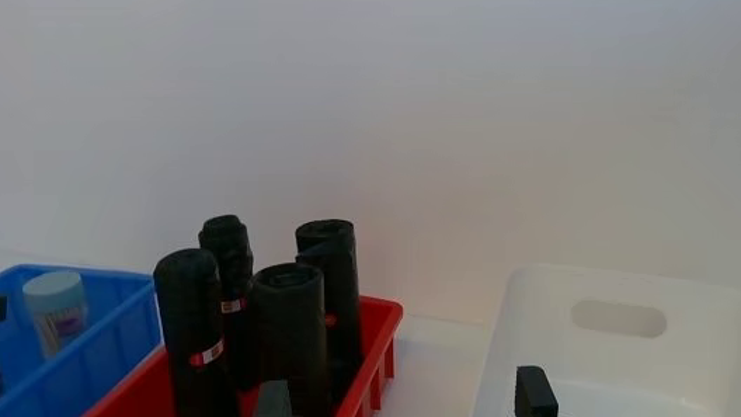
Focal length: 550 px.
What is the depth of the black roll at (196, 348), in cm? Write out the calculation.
Physical size ≈ 3.9 cm
Endpoints: (167, 353), (222, 344)
Size in pixels = √((222 - 167)² + (353 - 344)²) = 56 px
Distance from the camera = focal length × physical size / size in pixels = 550 × 3.9 / 56 = 38.3 cm
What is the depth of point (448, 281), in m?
0.60
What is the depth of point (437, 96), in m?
0.53
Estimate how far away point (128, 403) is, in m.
0.40
